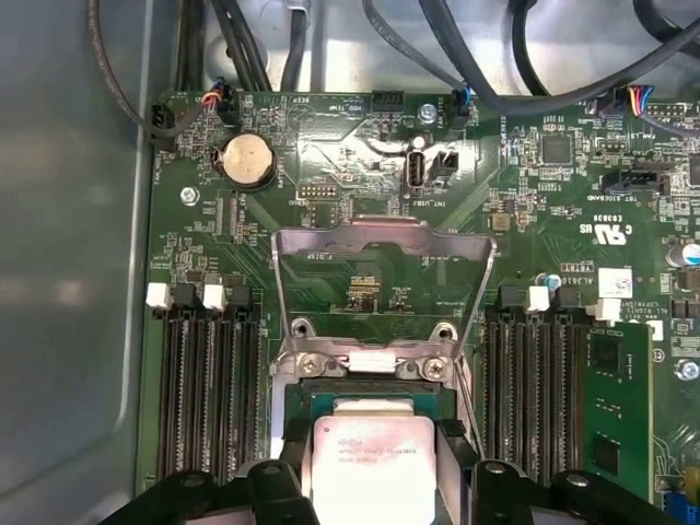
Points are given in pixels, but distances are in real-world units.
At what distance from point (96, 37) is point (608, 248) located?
19.5cm

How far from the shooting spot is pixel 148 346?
16.7cm

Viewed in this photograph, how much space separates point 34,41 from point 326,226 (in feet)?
0.341

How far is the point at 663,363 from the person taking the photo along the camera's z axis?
0.165 metres

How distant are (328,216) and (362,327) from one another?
4.6 cm

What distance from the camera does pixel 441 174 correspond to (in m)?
0.168

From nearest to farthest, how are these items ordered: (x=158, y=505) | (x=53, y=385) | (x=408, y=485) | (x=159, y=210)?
(x=158, y=505)
(x=53, y=385)
(x=408, y=485)
(x=159, y=210)

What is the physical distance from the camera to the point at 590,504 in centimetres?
9.7

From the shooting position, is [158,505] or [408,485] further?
[408,485]

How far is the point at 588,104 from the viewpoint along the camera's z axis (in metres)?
0.173

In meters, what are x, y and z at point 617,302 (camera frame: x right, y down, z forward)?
(0.092, 0.012, 0.147)

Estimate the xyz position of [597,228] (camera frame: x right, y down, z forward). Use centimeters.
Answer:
(9.8, -1.5, 16.9)

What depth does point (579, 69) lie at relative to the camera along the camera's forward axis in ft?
0.615

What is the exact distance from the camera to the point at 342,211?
0.564 feet

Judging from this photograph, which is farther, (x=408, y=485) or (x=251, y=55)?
(x=251, y=55)

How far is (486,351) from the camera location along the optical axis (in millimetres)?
165

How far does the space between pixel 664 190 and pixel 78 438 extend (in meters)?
0.228

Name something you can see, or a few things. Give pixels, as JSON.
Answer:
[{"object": "cpu cover", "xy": [377, 240]}]
